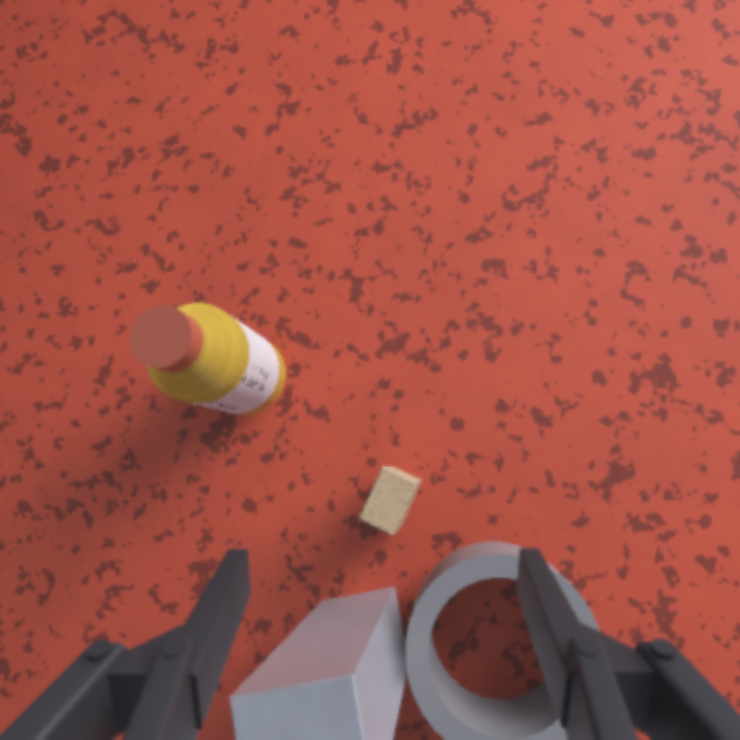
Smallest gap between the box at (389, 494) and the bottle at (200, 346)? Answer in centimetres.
8.7
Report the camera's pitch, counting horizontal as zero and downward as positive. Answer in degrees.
77
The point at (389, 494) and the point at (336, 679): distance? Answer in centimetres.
11.2
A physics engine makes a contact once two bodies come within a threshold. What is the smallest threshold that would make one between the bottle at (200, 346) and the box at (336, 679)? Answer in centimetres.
12.4
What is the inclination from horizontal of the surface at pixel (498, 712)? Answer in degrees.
90
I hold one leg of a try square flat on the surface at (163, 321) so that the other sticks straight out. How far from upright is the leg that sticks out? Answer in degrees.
0
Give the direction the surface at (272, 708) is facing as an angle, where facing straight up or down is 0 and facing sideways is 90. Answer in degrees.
0
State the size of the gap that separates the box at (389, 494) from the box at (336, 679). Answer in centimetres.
3.6
